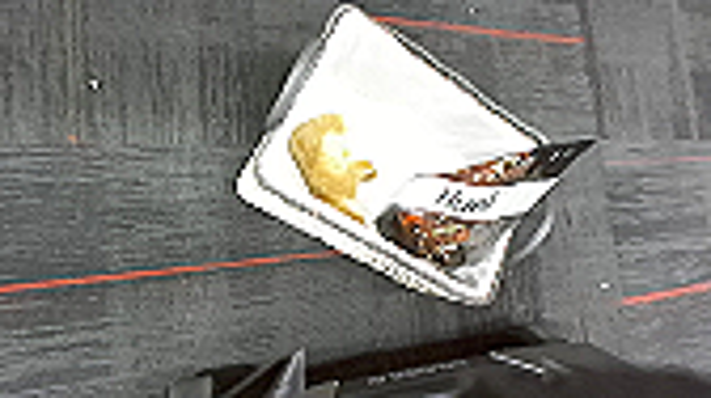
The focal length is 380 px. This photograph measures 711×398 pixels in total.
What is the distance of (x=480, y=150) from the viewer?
2.182 feet

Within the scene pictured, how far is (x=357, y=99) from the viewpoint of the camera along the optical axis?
670 millimetres

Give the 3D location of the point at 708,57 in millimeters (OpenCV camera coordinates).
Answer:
(1049, -447, 1104)

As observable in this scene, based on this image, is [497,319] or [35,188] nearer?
[35,188]

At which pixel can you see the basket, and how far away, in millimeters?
(395, 171), 677 millimeters

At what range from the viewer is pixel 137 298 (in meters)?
0.54

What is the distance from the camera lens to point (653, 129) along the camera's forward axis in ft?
3.21

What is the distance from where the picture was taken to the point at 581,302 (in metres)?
0.83

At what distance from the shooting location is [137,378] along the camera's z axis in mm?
532

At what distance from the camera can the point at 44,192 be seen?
51.9cm

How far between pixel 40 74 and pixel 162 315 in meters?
0.39

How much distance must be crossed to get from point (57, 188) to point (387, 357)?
573 millimetres

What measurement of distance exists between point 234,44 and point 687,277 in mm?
1183

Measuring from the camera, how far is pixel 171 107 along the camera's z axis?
58.7cm

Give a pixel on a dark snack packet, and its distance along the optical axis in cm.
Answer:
(476, 196), 52.7 cm

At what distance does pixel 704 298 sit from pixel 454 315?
74.9 cm

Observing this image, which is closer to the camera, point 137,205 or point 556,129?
point 137,205

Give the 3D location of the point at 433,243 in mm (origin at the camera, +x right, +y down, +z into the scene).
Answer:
(109, 44, 496)

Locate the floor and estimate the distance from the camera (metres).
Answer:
(129, 213), 0.552 metres

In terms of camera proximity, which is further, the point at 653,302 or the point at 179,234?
the point at 653,302
